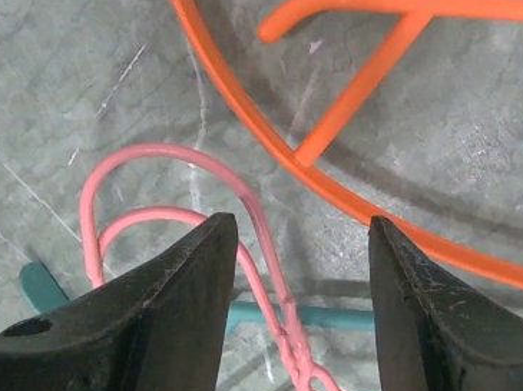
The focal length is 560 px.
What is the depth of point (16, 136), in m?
0.185
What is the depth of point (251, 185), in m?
0.188
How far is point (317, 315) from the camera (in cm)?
20.4
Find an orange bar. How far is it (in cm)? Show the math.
Location: (409, 27)
Opposite edges: (299, 163), (422, 11)
Apparent size = √((422 - 299)² + (163 - 11)²) = 196 px
Actual size ≈ 5.6 cm
Depth = focal length · actual size / apparent size = 560 · 5.6 / 196 = 16.0 cm
